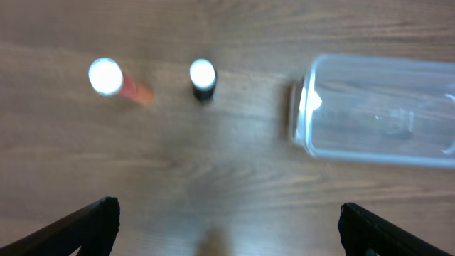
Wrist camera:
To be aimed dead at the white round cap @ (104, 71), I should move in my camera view up.
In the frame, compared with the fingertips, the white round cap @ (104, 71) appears higher.
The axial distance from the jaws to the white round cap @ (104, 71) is 0.175 m.
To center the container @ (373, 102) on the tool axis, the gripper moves 0.248 m to the right and 0.060 m down.
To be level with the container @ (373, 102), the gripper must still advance 0.301 m.
